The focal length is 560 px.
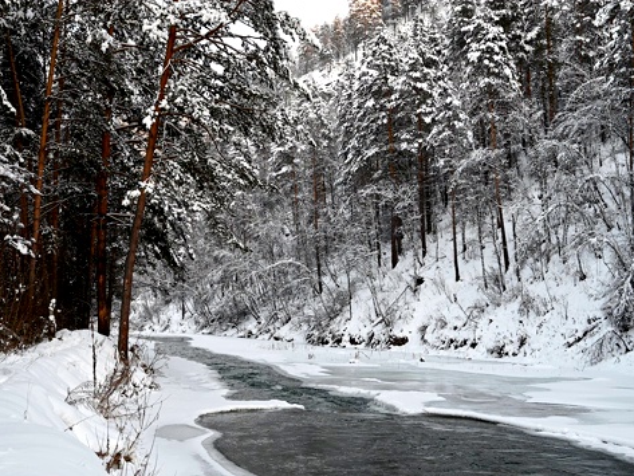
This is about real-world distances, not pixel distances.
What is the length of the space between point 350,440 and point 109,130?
363 inches

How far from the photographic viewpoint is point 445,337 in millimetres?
24501

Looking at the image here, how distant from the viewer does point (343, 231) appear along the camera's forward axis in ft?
117

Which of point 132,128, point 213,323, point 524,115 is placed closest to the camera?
point 132,128

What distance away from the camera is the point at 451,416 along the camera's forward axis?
10811mm

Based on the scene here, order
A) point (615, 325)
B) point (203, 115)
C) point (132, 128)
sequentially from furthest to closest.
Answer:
point (615, 325) > point (132, 128) > point (203, 115)

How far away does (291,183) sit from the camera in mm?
41065

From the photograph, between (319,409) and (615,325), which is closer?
(319,409)

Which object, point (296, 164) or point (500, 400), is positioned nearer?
point (500, 400)

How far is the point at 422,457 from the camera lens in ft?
25.4

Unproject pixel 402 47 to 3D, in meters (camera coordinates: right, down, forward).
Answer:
(5.28, -11.71, 34.30)

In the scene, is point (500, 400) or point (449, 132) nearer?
point (500, 400)

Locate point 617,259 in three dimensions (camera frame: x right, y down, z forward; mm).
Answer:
(11131, 796, 20669)

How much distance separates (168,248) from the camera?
52.7ft

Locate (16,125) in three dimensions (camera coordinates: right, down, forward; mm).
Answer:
(-7405, -2776, 13737)

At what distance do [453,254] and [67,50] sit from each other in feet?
72.3

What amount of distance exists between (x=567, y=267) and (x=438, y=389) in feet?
39.3

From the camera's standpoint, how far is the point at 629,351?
16.6 metres

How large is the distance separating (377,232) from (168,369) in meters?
20.0

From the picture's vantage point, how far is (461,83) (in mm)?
28691

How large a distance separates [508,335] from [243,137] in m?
13.7

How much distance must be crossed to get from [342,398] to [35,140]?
9283 mm

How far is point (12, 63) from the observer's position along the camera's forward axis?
12.4m
